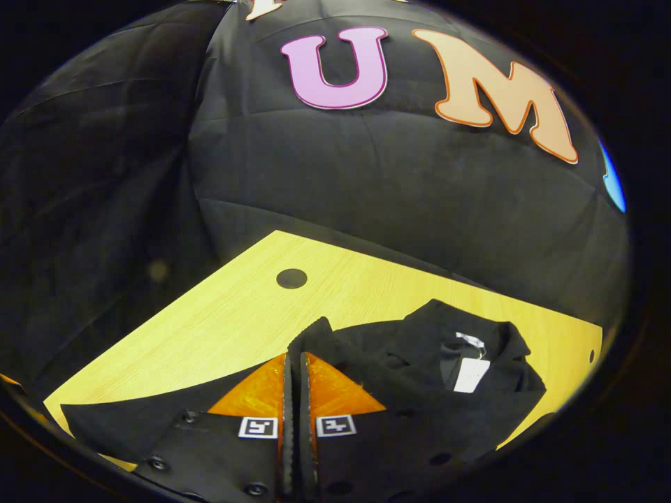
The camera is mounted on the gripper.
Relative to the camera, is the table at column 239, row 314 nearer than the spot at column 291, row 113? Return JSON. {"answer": true}
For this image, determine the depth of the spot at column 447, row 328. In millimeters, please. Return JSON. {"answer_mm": 281}
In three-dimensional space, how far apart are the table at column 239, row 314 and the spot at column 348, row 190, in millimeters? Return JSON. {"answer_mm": 390}
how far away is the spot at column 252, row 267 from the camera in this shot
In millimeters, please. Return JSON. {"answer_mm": 377}
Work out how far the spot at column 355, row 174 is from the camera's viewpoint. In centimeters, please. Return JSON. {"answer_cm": 49.8}
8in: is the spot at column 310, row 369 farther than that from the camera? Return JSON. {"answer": false}
